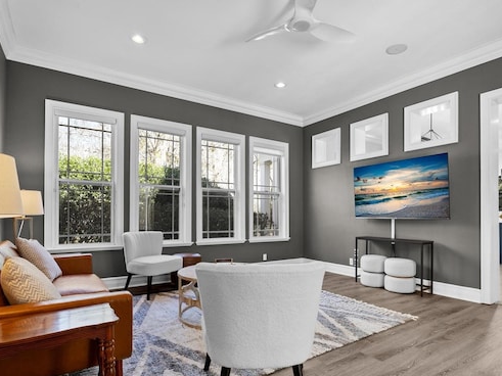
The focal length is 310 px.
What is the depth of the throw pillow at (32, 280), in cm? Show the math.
Endpoints: (1, 288), (57, 288)
Real size ≈ 30.3 cm
Apparent size = 57 - 1 = 56 px
Distance = focal length * real size / apparent size = 310 * 30.3 / 56 = 167.7 cm
